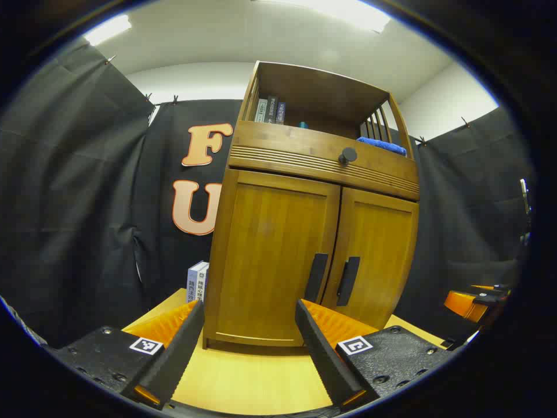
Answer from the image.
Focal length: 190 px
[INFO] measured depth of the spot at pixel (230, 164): 405 mm
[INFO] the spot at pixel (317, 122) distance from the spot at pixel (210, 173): 640 mm
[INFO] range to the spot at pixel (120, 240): 711 mm
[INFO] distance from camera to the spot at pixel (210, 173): 934 mm
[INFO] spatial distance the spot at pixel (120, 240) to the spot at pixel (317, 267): 975 mm
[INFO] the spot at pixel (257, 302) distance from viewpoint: 391 mm
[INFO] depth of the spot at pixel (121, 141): 672 mm
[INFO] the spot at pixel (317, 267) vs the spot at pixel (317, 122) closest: the spot at pixel (317, 267)
